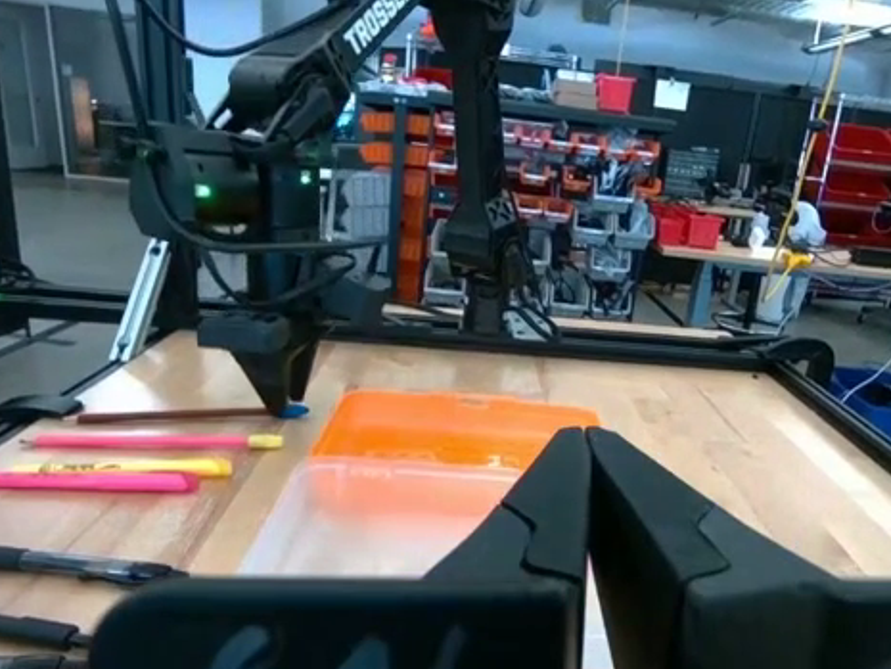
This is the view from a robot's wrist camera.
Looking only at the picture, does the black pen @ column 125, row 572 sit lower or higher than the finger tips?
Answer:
The black pen @ column 125, row 572 is lower in the picture.
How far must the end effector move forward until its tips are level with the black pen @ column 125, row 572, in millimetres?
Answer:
Roughly 170 mm.
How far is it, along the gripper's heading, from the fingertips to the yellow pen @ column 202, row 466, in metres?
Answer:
About 0.28 m along the axis.
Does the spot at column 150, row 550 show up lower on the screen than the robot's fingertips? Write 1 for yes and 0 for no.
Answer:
1.
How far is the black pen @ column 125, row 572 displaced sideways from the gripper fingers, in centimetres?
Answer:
Around 22 cm left.
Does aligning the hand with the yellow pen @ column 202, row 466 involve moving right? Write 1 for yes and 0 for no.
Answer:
0
